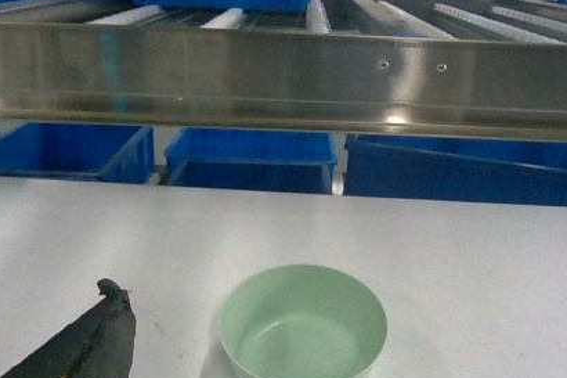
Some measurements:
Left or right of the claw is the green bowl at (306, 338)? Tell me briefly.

Left for the green bowl at (306, 338).

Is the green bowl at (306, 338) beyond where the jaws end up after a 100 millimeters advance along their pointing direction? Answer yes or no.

yes

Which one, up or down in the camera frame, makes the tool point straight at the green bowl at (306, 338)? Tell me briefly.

Down.

